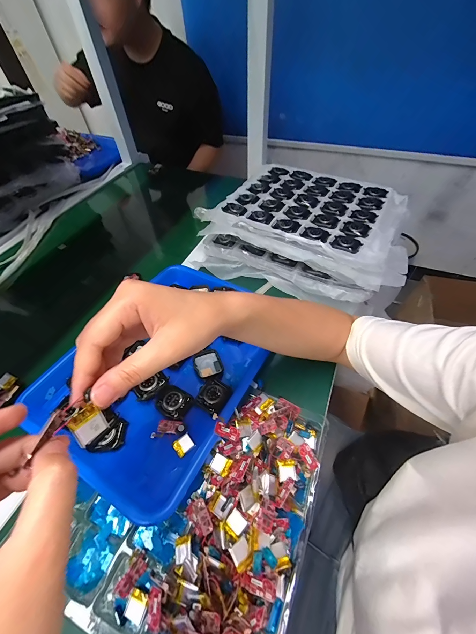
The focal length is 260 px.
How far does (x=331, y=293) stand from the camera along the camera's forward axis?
0.43 metres

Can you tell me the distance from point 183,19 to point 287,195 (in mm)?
937

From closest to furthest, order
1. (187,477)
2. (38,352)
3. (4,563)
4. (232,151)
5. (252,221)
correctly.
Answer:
(4,563)
(187,477)
(252,221)
(38,352)
(232,151)

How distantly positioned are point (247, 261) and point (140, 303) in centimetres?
33.3

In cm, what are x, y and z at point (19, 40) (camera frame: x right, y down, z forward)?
(-86.5, -109.2, 103.8)

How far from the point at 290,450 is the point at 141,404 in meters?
0.19

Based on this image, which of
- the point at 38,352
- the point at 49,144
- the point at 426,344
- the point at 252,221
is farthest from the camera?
the point at 38,352

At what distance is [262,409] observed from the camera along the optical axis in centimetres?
33.0

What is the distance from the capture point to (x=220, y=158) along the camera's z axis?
1065mm

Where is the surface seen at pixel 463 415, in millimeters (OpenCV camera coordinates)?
(194, 84, 226)

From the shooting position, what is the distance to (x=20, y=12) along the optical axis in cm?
102.6

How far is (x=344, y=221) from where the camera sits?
1.474ft

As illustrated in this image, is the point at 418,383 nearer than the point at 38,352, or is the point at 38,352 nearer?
the point at 418,383

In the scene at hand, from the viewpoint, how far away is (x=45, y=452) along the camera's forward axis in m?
0.13

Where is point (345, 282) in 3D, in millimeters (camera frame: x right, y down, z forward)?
(171, -54, 418)

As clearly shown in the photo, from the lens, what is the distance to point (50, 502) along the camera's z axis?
116mm

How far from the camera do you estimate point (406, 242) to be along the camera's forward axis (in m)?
0.95

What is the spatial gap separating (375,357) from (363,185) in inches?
14.81

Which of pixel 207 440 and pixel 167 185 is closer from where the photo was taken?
pixel 207 440

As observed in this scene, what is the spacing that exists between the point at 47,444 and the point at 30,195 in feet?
2.41

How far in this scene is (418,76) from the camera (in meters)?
0.33

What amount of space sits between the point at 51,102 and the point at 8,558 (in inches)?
68.97
